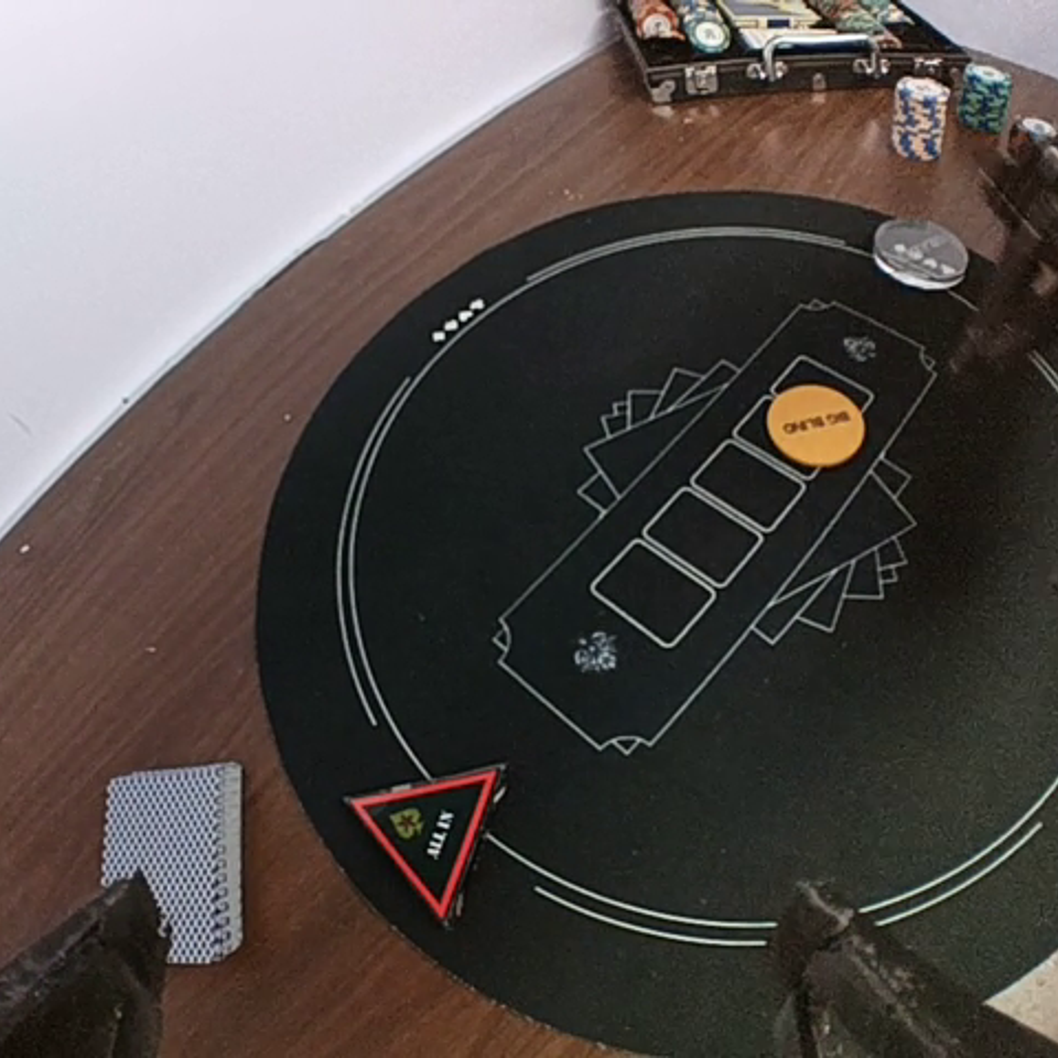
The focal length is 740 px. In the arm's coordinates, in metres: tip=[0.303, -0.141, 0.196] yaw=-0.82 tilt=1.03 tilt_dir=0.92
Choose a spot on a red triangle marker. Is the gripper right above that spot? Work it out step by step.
Red triangle marker: pixel (426, 825)
Going straight down, the gripper lands at: (600, 964)
Offset right in the image ~ -0.064 m
Offset up in the image ~ 0.057 m
Image right, in the arm's axes = (cos(yaw), sin(yaw)) = (cos(-0.82), sin(-0.82)) = (0.682, -0.731)
Image up, in the arm's axes = (-sin(yaw), cos(yaw)) = (0.731, 0.682)
Move = offset right * image right + offset up * image up = -0.064 * (0.682, -0.731) + 0.057 * (0.731, 0.682) = (-0.002, 0.086) m
New position = tip + move = (0.303, -0.141) + (-0.002, 0.086) = (0.301, -0.055) m
Distance to move = sqrt((-0.002)**2 + 0.086**2) = 0.086 m
Lined up (within 0.02 m)? 0.086 >= 0.02, so no
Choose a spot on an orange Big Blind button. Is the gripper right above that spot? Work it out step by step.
Orange Big Blind button: pixel (814, 419)
Going straight down, the gripper lands at: (600, 964)
Offset right in the image ~ 0.126 m
Offset up in the image ~ 0.230 m
Image right, in the arm's axes = (cos(yaw), sin(yaw)) = (cos(-0.82), sin(-0.82)) = (0.682, -0.731)
Image up, in the arm's axes = (-sin(yaw), cos(yaw)) = (0.731, 0.682)
Move = offset right * image right + offset up * image up = 0.126 * (0.682, -0.731) + 0.230 * (0.731, 0.682) = (0.254, 0.065) m
New position = tip + move = (0.303, -0.141) + (0.254, 0.065) = (0.557, -0.076) m
Distance to move = sqrt(0.254**2 + 0.065**2) = 0.262 m
Lined up (within 0.02 m)? 0.262 >= 0.02, so no
